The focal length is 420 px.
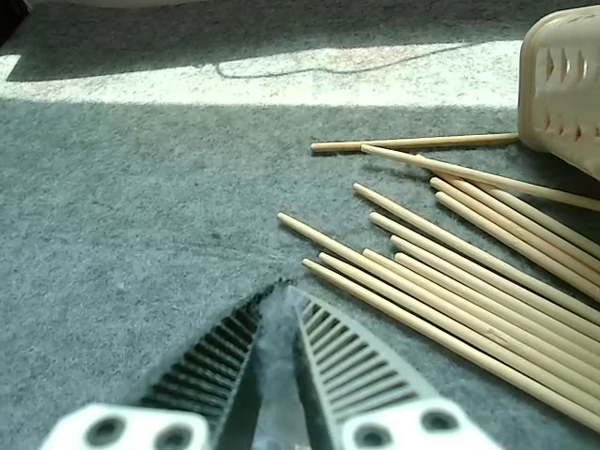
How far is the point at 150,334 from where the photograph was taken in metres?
0.22

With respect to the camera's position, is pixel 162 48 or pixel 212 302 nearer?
pixel 212 302

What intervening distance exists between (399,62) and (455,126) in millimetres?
81

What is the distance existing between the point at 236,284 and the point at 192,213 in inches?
2.54

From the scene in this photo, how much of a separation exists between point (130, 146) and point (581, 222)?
0.974 ft

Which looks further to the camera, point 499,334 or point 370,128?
point 370,128

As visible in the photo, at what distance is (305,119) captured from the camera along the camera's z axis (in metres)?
0.30

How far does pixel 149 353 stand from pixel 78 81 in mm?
301

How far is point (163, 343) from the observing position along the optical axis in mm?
218

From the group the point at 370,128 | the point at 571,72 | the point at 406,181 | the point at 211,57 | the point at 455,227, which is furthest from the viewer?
the point at 211,57

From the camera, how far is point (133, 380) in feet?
0.69

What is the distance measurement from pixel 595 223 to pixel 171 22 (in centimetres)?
41.2

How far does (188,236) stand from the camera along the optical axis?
0.844 ft

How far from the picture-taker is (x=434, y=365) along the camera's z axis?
0.19m

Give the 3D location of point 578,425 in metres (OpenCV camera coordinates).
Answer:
(0.108, 0.077, 0.163)

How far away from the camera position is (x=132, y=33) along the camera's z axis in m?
0.44

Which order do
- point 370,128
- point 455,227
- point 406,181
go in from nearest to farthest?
point 455,227 < point 406,181 < point 370,128

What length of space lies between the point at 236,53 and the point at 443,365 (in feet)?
1.00

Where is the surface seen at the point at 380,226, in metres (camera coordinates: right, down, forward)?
(0.044, 0.001, 0.234)

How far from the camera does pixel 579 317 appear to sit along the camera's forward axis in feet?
0.60

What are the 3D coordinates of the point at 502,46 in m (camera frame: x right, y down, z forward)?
(0.147, -0.129, 0.307)

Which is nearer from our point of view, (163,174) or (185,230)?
(185,230)

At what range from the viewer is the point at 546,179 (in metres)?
0.23
